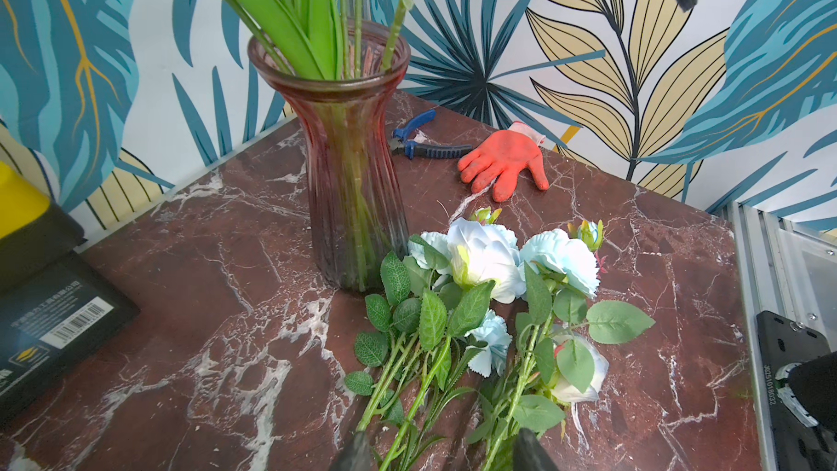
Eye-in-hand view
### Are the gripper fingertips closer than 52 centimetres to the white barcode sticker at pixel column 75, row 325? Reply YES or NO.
YES.

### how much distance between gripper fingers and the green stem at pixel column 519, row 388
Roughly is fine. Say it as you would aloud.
Eighteen centimetres.

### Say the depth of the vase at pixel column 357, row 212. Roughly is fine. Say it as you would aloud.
Twenty-seven centimetres.

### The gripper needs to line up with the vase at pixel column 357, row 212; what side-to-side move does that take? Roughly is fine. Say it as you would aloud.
Left by seven centimetres.

